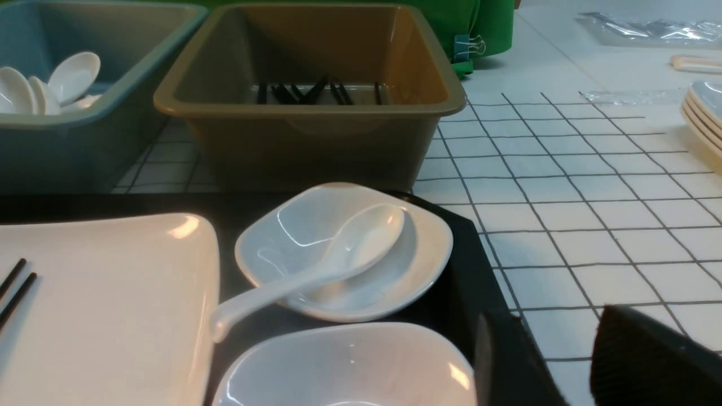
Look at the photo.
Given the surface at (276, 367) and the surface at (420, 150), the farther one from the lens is the surface at (420, 150).
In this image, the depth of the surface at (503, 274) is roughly 0.36 m.
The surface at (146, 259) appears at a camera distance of 0.34 m.
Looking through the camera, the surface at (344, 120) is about 0.37 m away.
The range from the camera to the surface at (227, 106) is 0.36 m.
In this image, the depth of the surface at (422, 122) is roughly 0.38 m.
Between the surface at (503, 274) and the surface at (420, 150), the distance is 0.12 m.
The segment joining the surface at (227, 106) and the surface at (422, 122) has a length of 0.14 m.
